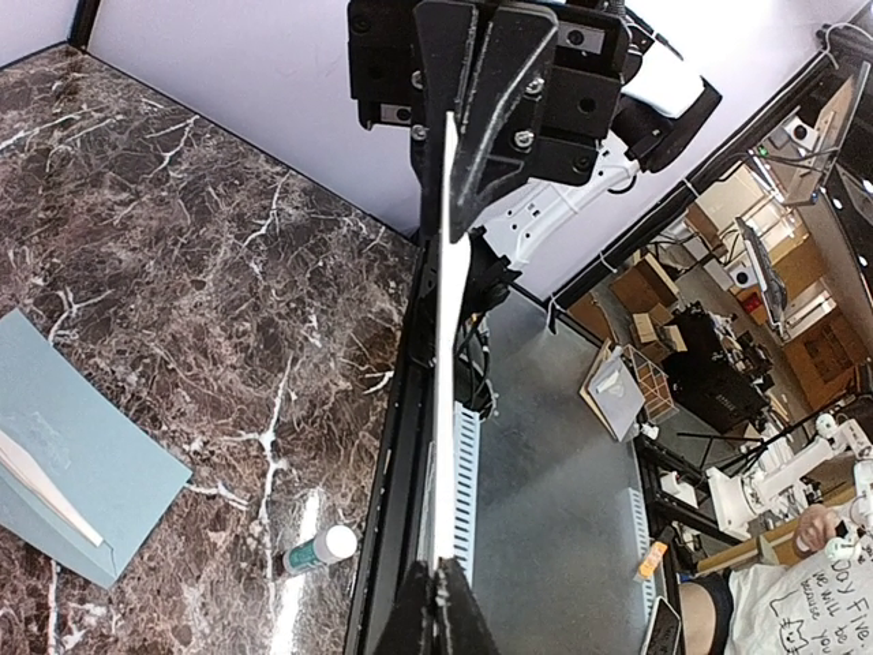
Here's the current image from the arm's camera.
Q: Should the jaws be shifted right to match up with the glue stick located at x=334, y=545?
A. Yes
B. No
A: B
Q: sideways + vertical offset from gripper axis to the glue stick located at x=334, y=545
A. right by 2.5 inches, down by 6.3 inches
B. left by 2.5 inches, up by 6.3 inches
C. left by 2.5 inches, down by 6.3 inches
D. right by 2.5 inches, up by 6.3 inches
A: C
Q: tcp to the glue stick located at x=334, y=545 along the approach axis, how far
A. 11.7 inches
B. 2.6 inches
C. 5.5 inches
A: C
